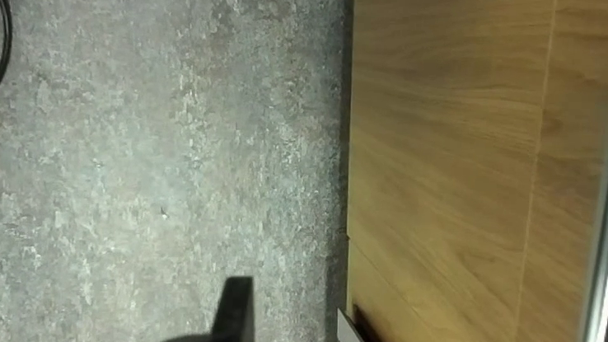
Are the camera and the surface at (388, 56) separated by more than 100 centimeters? No.
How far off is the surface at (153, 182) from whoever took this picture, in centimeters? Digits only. 87.3
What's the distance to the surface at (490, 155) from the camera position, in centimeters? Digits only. 45.5
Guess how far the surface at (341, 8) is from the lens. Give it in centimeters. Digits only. 87.5
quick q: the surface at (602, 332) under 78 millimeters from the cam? No.
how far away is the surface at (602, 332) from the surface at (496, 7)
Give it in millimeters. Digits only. 344
